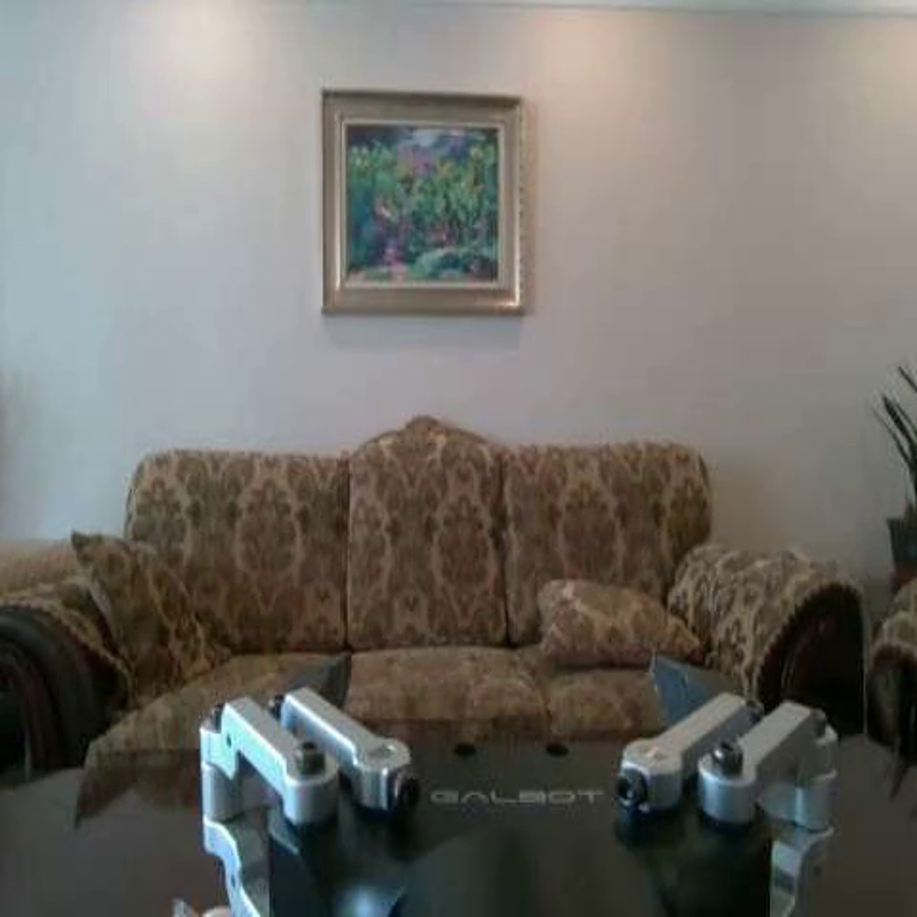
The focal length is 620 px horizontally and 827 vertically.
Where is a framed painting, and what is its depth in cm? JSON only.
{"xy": [423, 170], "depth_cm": 246.0}
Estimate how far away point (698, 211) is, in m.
2.552
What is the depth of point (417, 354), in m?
2.479
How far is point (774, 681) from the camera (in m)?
1.580
